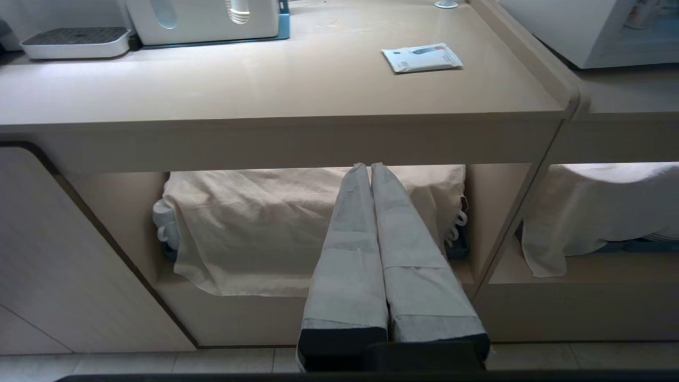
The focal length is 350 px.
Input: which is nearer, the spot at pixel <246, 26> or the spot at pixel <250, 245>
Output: spot at pixel <246, 26>
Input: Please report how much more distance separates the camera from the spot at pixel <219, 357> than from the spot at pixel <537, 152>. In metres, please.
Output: 0.557
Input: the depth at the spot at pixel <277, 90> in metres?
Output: 0.567
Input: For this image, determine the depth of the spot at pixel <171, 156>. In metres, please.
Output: 0.564
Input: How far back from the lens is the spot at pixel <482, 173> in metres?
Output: 0.786
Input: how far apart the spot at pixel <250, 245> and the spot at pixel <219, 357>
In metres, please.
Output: 0.502
